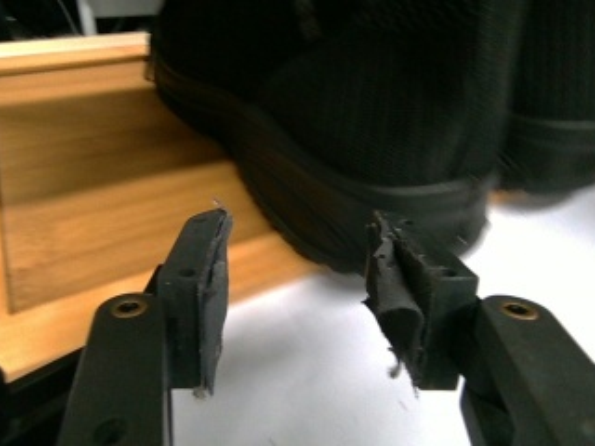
<question>Estimate how far from the lens the spot at pixel <525, 186> is.
A: 34.4 cm B: 7.7 cm C: 20.9 cm D: 12.7 cm</question>
<answer>C</answer>
<question>Camera distance of the spot at pixel <36, 417>?
A: 10.3 cm B: 6.0 cm</question>
<answer>B</answer>
<question>At what distance from the camera does the spot at pixel <476, 47> appear?
A: 6.0 cm B: 11.1 cm</question>
<answer>B</answer>
<question>What's the z-distance of the spot at pixel <315, 409> from the camera?
A: 12.8 cm B: 7.2 cm</question>
<answer>A</answer>
<question>i need the depth for the spot at pixel <491, 214>
A: 47.2 cm B: 21.7 cm</question>
<answer>B</answer>
<question>How far would I have to move to get from the spot at pixel <525, 186> to the spot at pixel <238, 145> in a straight line?
A: 14.3 cm B: 20.4 cm</question>
<answer>A</answer>
<question>distance camera the spot at pixel <238, 145>
A: 41.3 cm B: 18.8 cm</question>
<answer>B</answer>
<question>Depth estimate for the spot at pixel <486, 355>, please.
A: 3.6 cm B: 1.9 cm C: 7.0 cm</question>
<answer>C</answer>
